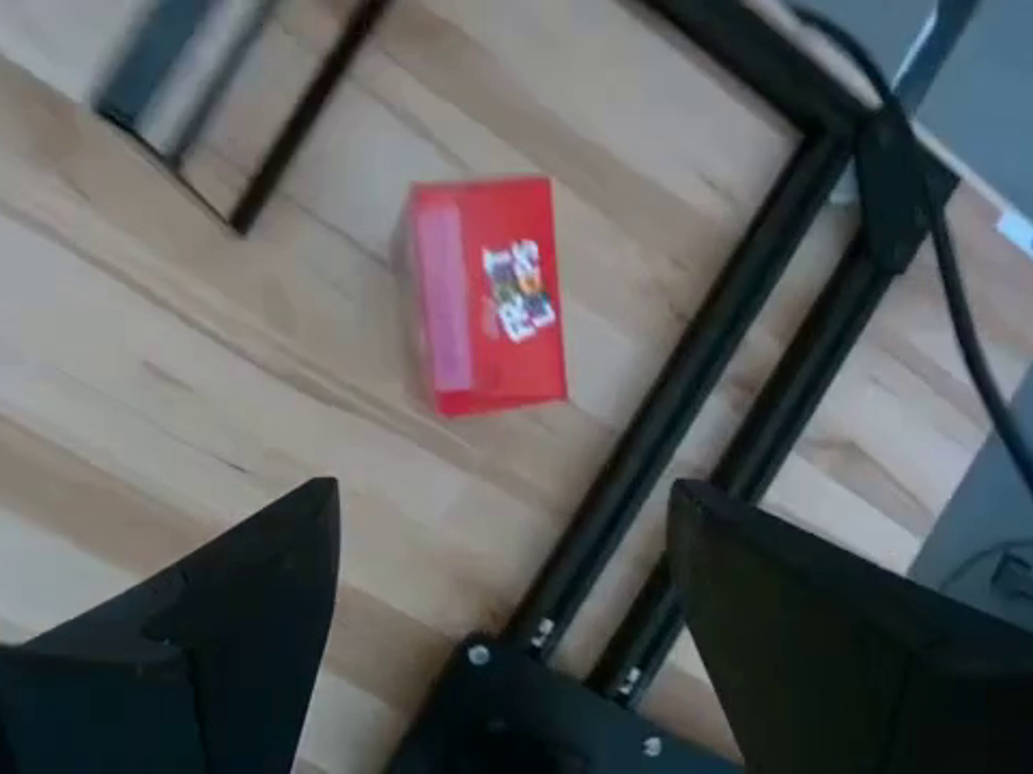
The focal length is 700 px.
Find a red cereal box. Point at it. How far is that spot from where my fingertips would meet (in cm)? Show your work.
Where the fingertips would meet: at (509, 509), depth ≈ 10.9 cm
Red cereal box: at (487, 291), depth ≈ 21.1 cm
Ahead = object depth - fingertip depth = 21.1 - 10.9 = 10.2 cm
Right of the fingertips ≈ 0.3 cm
Down from the fingertips ≈ -4.9 cm
Total distance = sqrt(ahead^2 + right^2 + down^2) = sqrt(10.2^2 + 0.3^2 + (-4.9)^2) = 11.3 cm
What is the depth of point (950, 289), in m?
0.374
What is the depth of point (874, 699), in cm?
6.2
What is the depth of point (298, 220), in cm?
31.7
